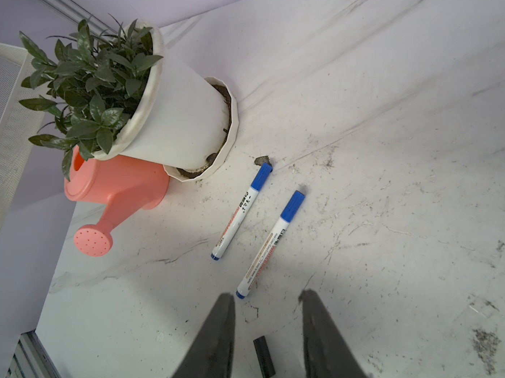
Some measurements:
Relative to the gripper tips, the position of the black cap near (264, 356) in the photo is lower.
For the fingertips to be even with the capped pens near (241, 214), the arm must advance 0.190 m.
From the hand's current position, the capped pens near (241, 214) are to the left.
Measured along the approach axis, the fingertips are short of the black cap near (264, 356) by 0.084 m.
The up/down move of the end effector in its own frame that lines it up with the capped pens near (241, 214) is 0.102 m down.
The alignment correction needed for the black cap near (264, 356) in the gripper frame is 0.001 m to the left and 0.193 m down.
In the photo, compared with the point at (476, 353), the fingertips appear higher.
